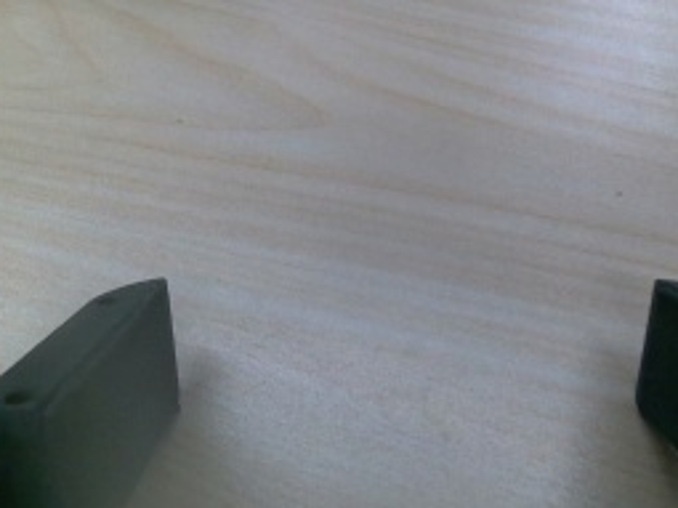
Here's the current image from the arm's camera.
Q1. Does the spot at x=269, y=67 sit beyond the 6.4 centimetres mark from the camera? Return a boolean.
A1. True

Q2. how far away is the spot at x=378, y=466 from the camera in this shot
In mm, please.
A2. About 96 millimetres.

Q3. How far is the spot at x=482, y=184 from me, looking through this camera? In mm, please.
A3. About 126 millimetres.

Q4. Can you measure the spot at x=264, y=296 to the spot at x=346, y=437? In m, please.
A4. About 0.032 metres.

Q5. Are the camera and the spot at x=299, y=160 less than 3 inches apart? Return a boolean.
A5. False

